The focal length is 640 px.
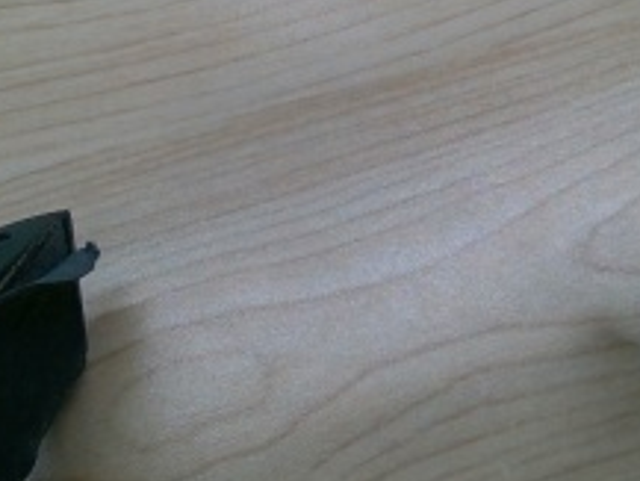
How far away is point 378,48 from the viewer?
12.7 cm

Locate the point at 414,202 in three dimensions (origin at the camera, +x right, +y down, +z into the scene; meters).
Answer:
(0.016, -0.007, 0.113)

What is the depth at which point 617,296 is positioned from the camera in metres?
0.106

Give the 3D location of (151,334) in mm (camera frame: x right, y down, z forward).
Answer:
(-27, 15, 102)

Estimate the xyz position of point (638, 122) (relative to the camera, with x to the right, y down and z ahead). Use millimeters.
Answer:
(59, -22, 120)

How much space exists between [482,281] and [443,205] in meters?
0.015

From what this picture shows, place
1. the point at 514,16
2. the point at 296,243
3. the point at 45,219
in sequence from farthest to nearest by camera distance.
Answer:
the point at 514,16 > the point at 296,243 > the point at 45,219

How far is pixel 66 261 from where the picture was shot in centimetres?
8.4

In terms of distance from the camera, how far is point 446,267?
108 mm

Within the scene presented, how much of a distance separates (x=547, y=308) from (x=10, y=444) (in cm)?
8.0

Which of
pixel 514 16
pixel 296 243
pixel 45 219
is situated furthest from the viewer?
pixel 514 16

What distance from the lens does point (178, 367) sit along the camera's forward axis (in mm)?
100

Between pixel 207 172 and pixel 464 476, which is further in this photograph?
pixel 207 172

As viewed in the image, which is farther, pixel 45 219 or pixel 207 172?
pixel 207 172

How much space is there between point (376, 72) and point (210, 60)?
33 millimetres

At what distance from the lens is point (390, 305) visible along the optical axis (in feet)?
0.343

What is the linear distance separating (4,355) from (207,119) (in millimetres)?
63

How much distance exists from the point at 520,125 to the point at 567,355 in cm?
4.3

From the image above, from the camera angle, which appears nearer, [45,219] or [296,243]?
[45,219]

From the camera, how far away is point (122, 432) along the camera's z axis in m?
0.096

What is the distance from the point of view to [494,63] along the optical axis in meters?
0.126

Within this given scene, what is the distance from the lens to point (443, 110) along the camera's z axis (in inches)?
4.76

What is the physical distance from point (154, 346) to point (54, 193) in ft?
0.115
